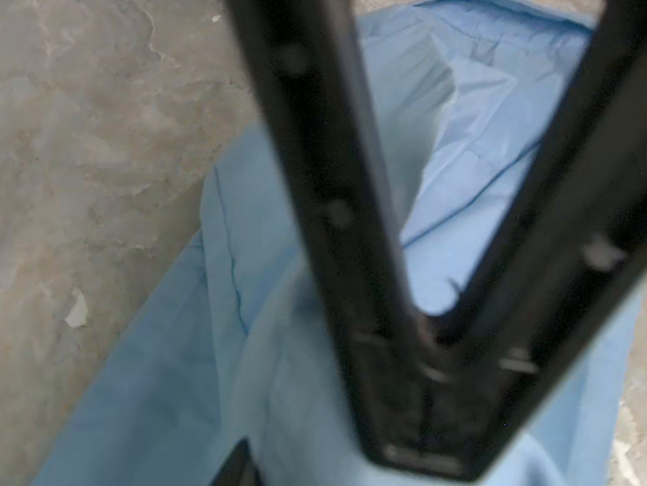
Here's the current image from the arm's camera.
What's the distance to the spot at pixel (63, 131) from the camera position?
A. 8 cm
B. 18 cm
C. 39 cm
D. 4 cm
C
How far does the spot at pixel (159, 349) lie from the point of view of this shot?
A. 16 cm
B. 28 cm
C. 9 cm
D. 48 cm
B
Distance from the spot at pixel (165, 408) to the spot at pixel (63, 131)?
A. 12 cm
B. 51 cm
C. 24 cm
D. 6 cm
C
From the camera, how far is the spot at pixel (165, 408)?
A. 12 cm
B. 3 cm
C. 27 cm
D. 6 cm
C
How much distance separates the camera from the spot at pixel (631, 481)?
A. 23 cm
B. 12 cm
A
